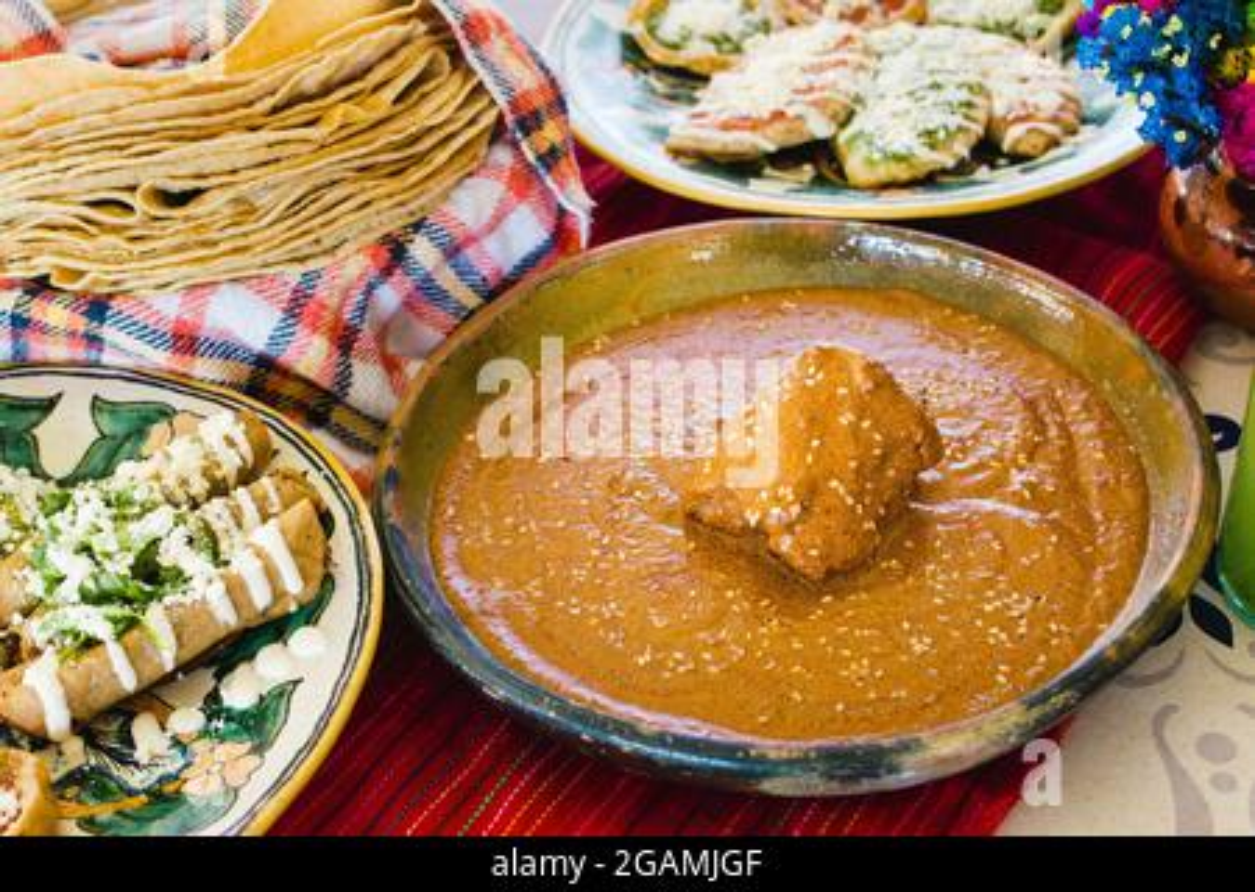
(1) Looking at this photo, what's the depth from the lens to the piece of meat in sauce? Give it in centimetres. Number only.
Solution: 78.9
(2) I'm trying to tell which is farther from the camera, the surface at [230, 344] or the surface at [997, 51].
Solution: surface at [997, 51]
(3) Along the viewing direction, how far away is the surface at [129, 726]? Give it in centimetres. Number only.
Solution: 75.3
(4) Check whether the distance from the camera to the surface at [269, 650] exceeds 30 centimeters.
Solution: Yes.
